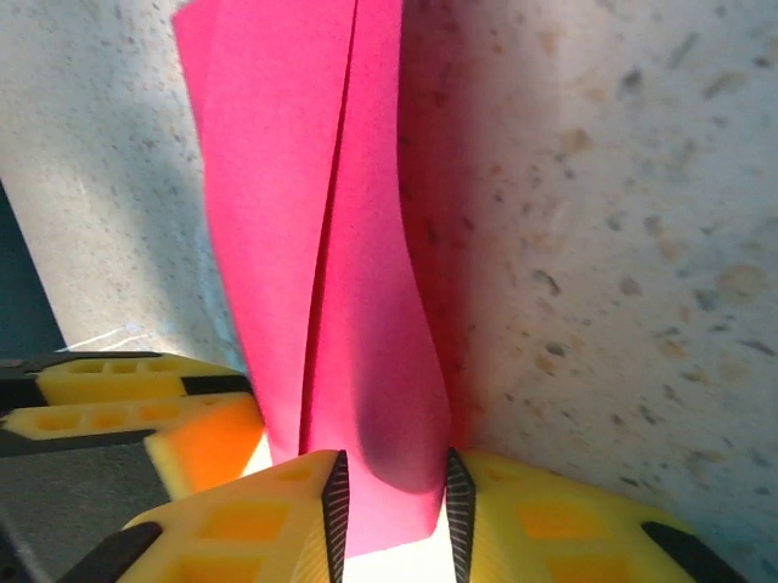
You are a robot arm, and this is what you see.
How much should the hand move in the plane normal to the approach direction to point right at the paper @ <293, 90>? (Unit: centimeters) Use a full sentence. The sideways and vertical offset from the gripper's axis to the paper @ <293, 90> is 1.8 cm left and 6.8 cm up.
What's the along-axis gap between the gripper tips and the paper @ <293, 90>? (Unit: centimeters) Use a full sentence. Projected onto the approach axis, the distance from the fingertips to the paper @ <293, 90> comes to 2.2 cm.
